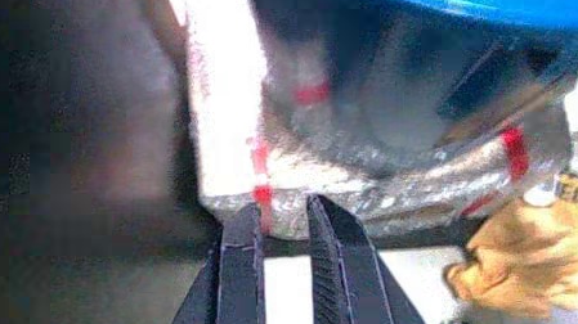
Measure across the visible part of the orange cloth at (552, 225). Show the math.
Actual size ≈ 17.4 cm
Edge pixels: (512, 312), (576, 176)
Apparent size = sqrt((576 - 512)^2 + (312 - 176)^2) = 150 px
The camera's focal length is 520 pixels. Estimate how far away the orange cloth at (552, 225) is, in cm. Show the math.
Depth = focal length * actual size / apparent size = 520 * 17.4 / 150 = 60.3 cm
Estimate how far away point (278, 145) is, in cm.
49.1
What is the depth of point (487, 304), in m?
0.620
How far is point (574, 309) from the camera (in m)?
0.611
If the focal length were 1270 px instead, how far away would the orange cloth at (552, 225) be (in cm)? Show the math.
Depth = focal length * actual size / apparent size = 1270 * 17.4 / 150 = 147.3 cm
